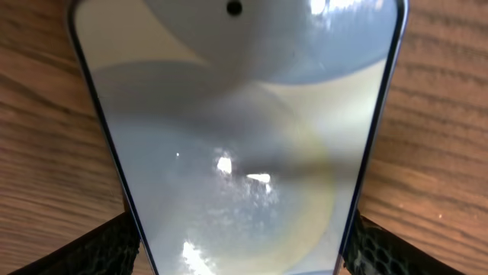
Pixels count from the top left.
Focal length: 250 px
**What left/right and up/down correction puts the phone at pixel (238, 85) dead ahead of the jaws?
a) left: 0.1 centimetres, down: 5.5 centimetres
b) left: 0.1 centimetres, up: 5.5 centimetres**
b

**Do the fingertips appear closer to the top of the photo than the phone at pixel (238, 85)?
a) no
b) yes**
a

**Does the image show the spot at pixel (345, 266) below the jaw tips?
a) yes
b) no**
a

